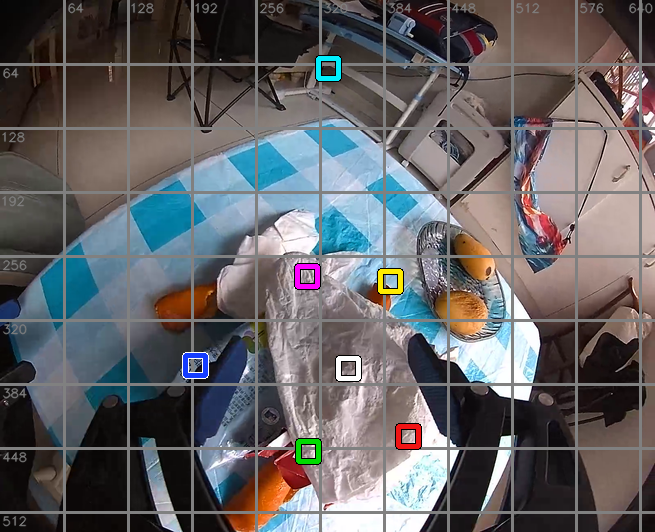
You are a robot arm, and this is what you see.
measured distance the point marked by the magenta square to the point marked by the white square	6.1 cm
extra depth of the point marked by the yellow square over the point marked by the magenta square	8.4 cm
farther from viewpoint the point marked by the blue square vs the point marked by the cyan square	the point marked by the cyan square
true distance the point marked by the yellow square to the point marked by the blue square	18.3 cm
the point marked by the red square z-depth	9.2 cm
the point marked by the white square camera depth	11.7 cm
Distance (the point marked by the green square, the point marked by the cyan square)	170.7 cm
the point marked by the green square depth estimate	9.9 cm
